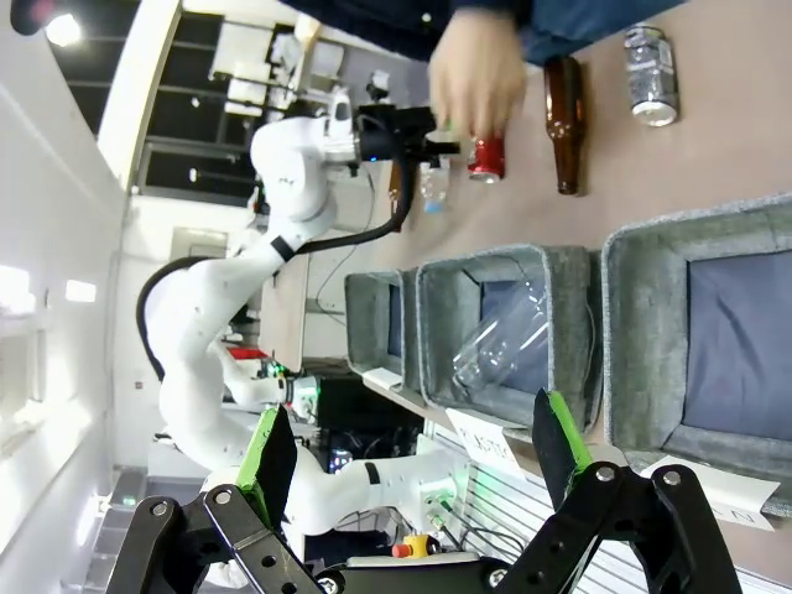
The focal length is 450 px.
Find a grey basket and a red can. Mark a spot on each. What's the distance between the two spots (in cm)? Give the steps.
Grey basket: at (647, 254), depth ≈ 39.3 cm
Red can: at (488, 155), depth ≈ 68.1 cm
Gap in the image plane ≈ 21.3 cm
Depth gap = 68.1 − 39.3 = 28.8 cm
Straight-line distance = √(gap in the image plane² + depth gap²) = √(21.3² + 28.8²) = 35.8 cm
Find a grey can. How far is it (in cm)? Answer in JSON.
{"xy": [650, 58], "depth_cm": 38.7}
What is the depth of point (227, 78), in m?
5.369
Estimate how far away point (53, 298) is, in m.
2.859
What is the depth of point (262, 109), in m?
5.077
